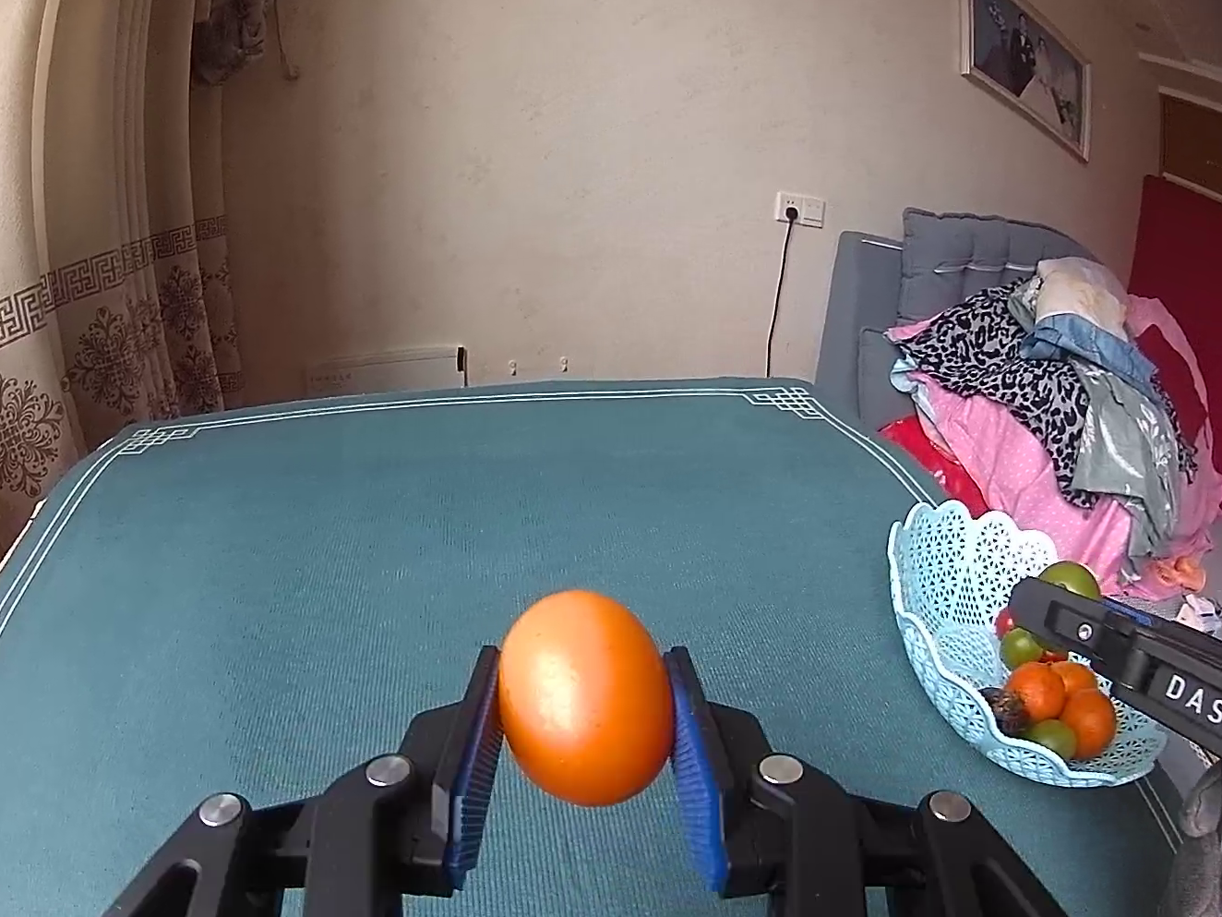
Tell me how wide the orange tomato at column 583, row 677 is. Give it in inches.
around 1.3 inches
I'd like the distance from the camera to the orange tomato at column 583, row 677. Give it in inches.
around 3.9 inches
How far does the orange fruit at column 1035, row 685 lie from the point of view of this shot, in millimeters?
around 218 millimeters
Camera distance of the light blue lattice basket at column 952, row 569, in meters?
around 0.312 meters
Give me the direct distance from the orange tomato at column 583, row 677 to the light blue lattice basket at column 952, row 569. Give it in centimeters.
around 32.2 centimeters
